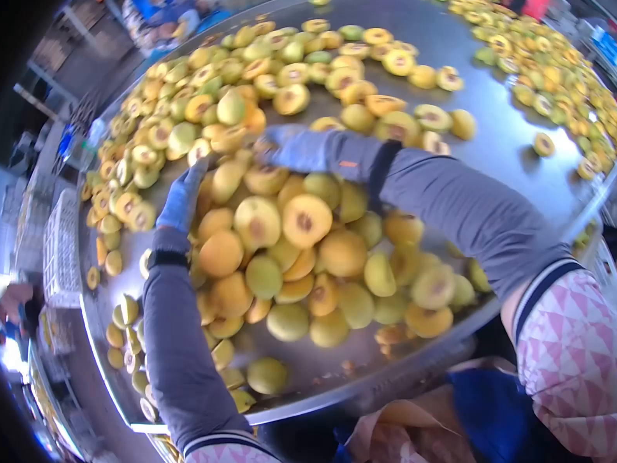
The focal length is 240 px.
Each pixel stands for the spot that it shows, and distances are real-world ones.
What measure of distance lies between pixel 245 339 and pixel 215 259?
0.227 metres

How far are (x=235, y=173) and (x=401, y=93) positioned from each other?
1.326 ft

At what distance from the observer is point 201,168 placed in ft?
1.095

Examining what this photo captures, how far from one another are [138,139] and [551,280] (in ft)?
2.369

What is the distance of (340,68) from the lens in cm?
40.2

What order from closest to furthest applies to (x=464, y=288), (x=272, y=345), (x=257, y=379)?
(x=464, y=288), (x=257, y=379), (x=272, y=345)

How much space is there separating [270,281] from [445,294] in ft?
0.803

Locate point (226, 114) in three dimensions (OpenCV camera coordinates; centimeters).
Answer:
(-16.7, -22.5, 40.7)

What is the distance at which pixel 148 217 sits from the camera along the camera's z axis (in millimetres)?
466

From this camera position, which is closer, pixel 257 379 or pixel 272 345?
pixel 257 379

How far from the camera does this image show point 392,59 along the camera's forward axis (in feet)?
1.346

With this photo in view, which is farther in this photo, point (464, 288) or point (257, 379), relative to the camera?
point (257, 379)

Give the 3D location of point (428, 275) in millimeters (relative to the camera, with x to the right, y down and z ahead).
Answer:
(160, 60, 287)

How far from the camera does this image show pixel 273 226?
0.311m

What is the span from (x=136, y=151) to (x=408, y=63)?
654 millimetres

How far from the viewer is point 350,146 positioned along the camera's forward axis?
275 mm

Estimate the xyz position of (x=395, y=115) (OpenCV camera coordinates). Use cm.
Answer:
(14.8, -21.0, 36.9)

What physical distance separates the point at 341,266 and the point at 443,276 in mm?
144

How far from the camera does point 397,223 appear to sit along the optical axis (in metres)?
0.344

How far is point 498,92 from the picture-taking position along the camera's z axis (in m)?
0.388

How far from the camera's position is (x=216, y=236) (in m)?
0.303

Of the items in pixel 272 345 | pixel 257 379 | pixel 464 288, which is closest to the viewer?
pixel 464 288
